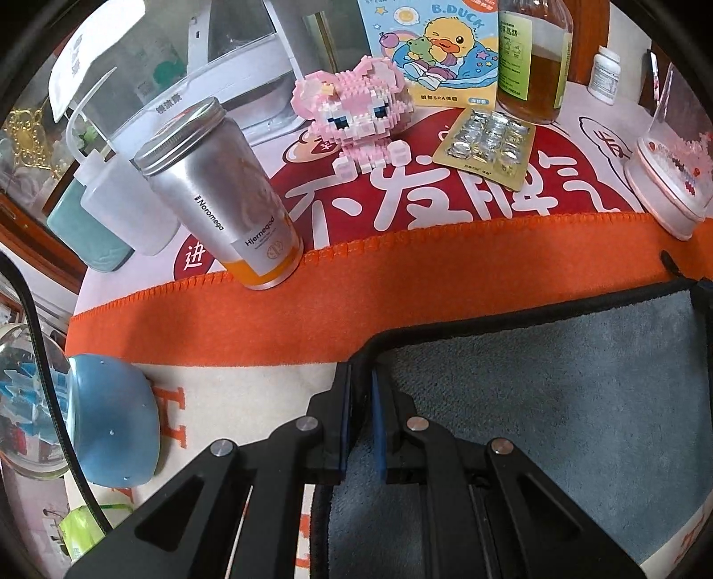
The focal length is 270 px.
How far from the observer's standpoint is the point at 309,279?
16.6 centimetres

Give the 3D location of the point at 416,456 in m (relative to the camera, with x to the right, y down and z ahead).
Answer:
(0.017, 0.044, 0.067)

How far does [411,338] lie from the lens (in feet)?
0.40

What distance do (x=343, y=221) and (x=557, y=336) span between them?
0.488ft

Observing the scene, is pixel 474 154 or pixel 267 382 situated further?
pixel 474 154

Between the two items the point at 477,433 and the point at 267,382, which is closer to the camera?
the point at 477,433

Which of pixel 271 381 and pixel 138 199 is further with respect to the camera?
pixel 138 199

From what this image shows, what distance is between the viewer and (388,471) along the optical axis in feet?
0.21

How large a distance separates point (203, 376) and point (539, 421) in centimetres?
19.4

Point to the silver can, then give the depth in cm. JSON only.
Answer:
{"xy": [222, 191], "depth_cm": 10.8}

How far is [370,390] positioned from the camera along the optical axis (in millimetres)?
113

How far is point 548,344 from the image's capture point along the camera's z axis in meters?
0.11

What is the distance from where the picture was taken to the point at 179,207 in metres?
0.11

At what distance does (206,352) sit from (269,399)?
5.9 centimetres

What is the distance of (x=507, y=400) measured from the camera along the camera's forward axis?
0.342 feet

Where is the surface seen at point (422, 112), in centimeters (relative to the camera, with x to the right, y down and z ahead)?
(6.8, -19.0, 22.1)

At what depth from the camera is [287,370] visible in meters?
0.15
